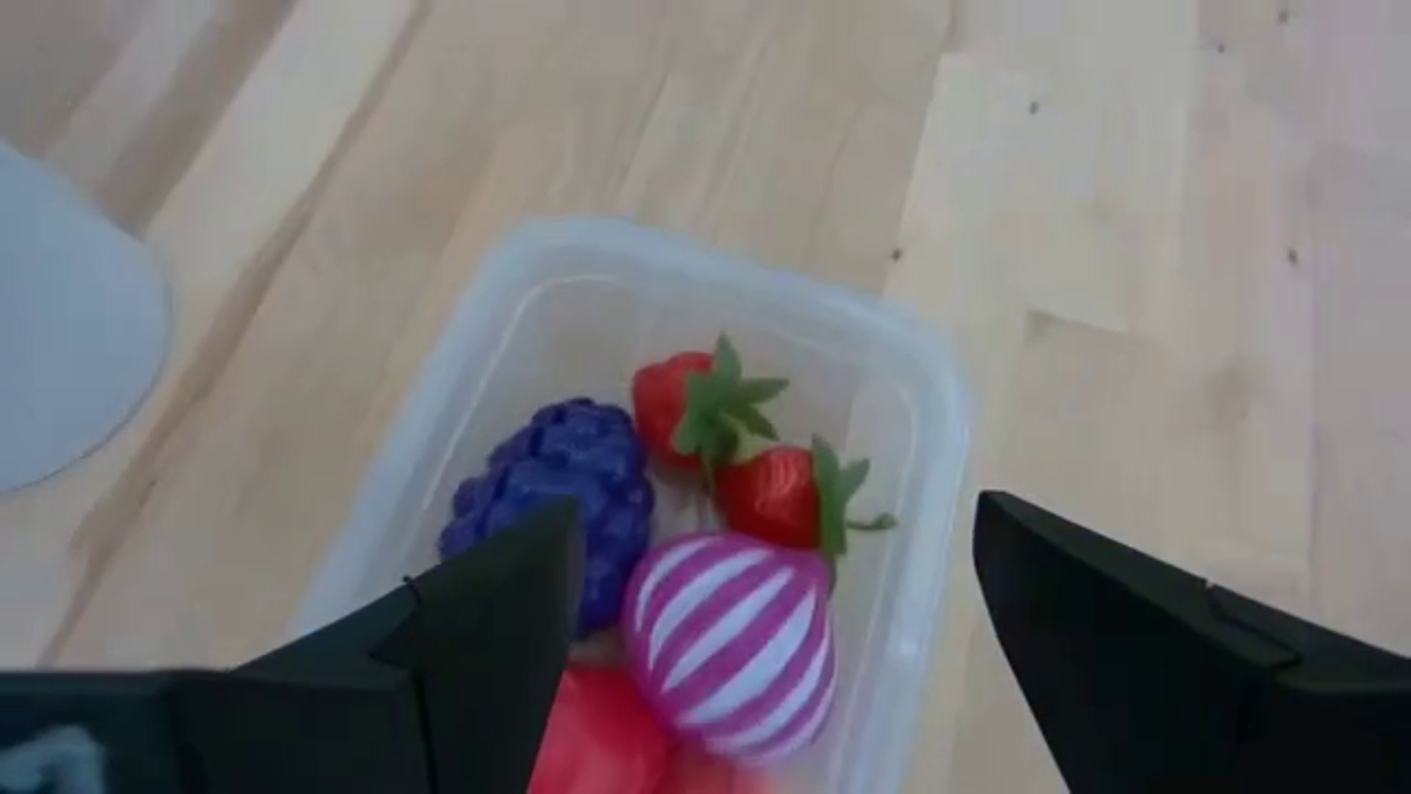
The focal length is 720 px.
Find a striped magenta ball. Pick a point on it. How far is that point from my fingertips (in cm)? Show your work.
Where the fingertips would meet: at (774, 523), depth ~ 10.9 cm
Striped magenta ball: at (728, 627), depth ~ 14.7 cm
Forward = object depth - fingertip depth = 14.7 - 10.9 = 3.8 cm
Right of the fingertips ~ -0.6 cm
Down from the fingertips ~ 2.8 cm
Distance = sqrt(forward**2 + right**2 + down**2) = sqrt(3.8**2 + (-0.6)**2 + 2.8**2) = 4.8 cm
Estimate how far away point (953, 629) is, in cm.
19.9
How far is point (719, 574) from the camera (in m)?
0.153
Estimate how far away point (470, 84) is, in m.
0.257
